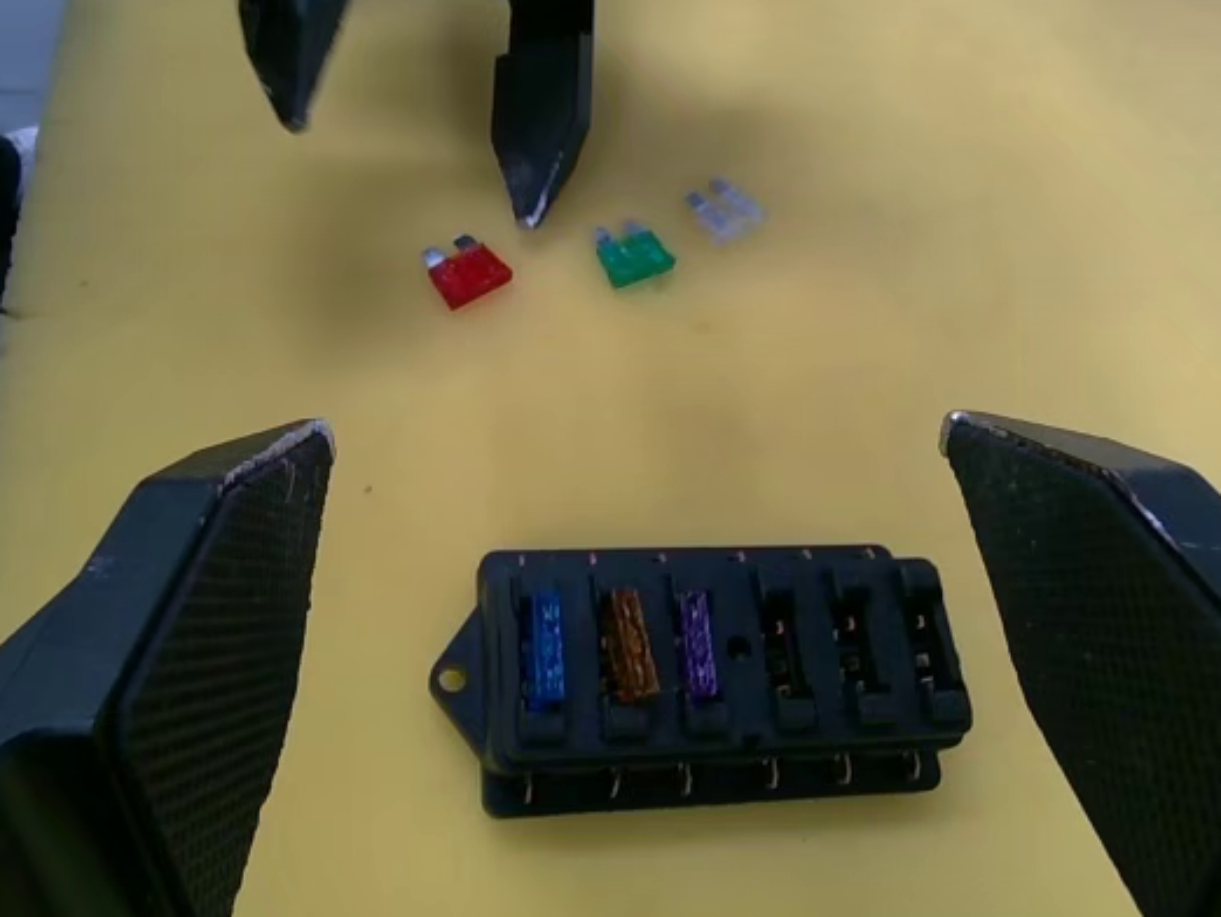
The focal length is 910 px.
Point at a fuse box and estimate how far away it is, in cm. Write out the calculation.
Location: (744, 719)
Edge pixels: (431, 686), (957, 670)
Apparent span = √((957 - 431)² + (686 - 670)²) = 526 px
Actual span ≈ 10.2 cm
Depth = focal length · actual span / apparent span = 910 · 10.2 / 526 = 17.6 cm
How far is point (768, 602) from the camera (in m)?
0.178
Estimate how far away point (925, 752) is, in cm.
18.4
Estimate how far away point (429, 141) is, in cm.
25.1
